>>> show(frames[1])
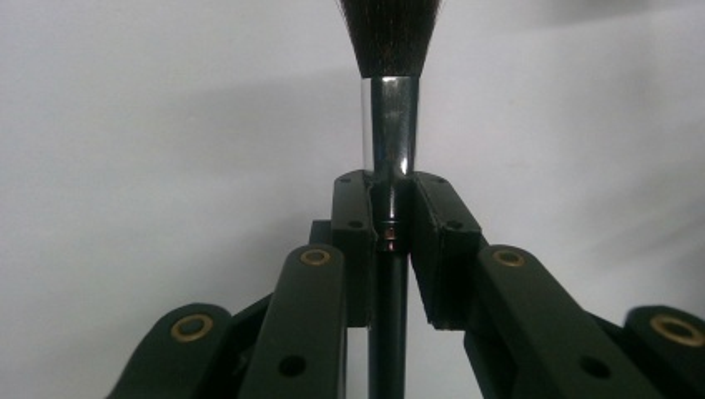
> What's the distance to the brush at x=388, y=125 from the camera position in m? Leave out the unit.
0.083
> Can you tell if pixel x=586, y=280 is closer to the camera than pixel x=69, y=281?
No.
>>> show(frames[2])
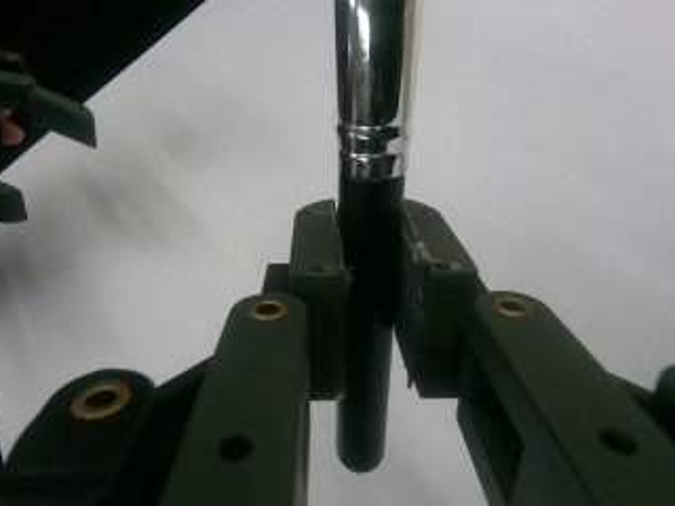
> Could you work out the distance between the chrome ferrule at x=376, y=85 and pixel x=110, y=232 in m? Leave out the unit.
0.295
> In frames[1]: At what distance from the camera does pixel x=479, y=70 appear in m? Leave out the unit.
0.177
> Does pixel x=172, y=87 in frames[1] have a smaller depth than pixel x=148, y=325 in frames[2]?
Yes.
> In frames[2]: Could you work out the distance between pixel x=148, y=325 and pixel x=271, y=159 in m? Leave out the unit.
0.128
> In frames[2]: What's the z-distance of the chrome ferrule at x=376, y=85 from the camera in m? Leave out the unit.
0.082
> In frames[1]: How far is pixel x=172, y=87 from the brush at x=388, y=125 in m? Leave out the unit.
0.091
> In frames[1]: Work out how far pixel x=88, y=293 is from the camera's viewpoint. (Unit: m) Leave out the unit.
0.124
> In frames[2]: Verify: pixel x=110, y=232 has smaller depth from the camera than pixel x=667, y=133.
No.
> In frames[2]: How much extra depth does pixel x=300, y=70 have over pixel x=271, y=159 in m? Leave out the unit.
0.045
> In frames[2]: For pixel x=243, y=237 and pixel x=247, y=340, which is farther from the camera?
pixel x=243, y=237
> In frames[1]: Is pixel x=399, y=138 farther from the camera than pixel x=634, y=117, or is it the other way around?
pixel x=634, y=117
